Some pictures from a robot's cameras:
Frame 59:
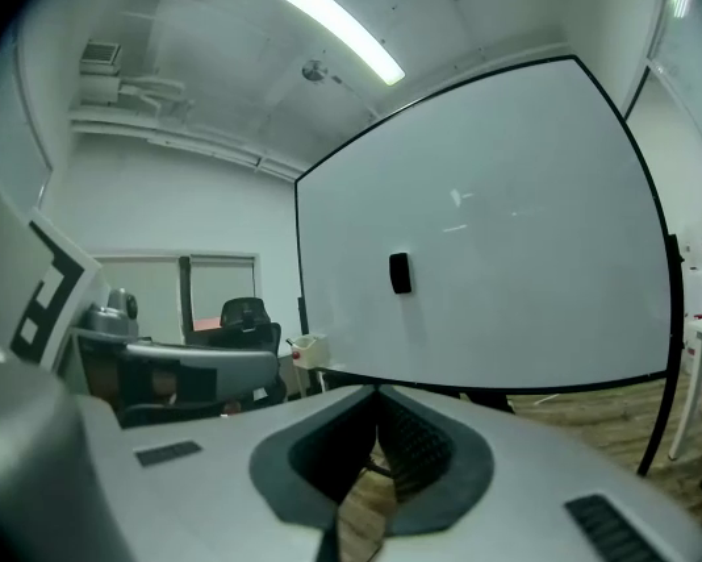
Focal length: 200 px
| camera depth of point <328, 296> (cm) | 75 |
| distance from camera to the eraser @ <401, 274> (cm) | 52 |
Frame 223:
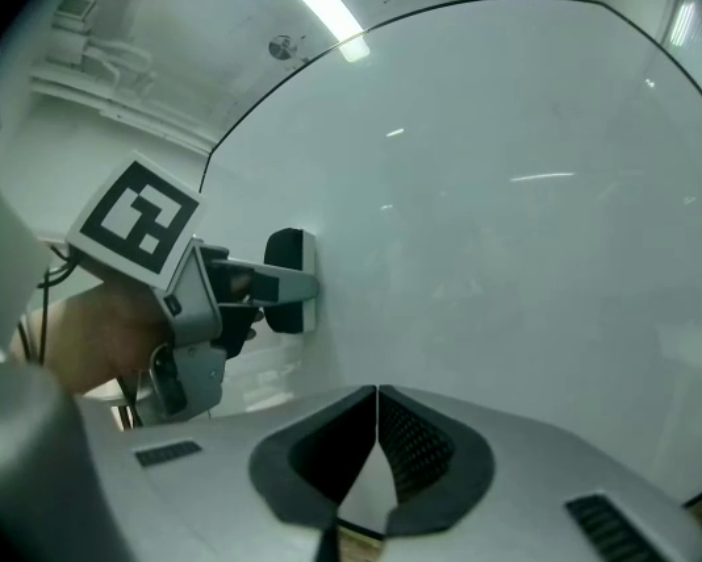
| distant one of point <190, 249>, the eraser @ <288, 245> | eraser @ <288, 245> |
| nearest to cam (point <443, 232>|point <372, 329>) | point <443, 232> |
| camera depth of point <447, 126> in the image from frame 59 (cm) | 45 |
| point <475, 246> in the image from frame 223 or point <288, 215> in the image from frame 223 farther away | point <288, 215> in the image from frame 223 |
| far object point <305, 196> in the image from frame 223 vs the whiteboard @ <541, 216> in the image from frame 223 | point <305, 196> in the image from frame 223 |
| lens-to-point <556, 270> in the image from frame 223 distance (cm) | 10 |
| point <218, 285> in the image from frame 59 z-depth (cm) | 205 |
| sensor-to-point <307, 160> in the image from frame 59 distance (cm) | 286 |
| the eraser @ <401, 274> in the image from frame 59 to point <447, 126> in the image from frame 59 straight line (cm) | 45 |
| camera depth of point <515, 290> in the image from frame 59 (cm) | 35 |
